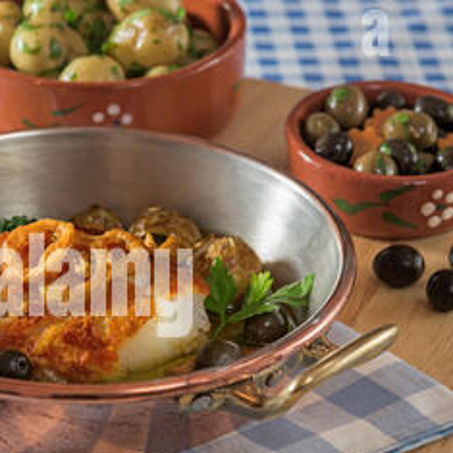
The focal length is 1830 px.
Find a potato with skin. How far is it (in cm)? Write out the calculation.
Position in the image: (147, 41)
Opposite edges: (105, 47), (187, 35)
Span in the image = √((187 − 105)² + (47 − 35)²) = 83 px
Physical span ≈ 3.9 cm
Depth = focal length × physical span / span in the image = 1830 × 3.9 / 83 = 86.0 cm
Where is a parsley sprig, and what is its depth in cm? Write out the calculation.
Position in the image: (253, 295)
Opposite edges: (205, 299), (311, 292)
Span in the image = √((311 − 205)² + (299 − 292)²) = 106 px
Physical span ≈ 4.2 cm
Depth = focal length × physical span / span in the image = 1830 × 4.2 / 106 = 72.5 cm
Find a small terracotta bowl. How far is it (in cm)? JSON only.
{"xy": [396, 191], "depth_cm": 79.1}
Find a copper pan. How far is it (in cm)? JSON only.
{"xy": [56, 195], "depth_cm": 79.6}
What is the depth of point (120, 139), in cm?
78.4
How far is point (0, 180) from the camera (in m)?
0.787
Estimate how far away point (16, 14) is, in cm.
87.4
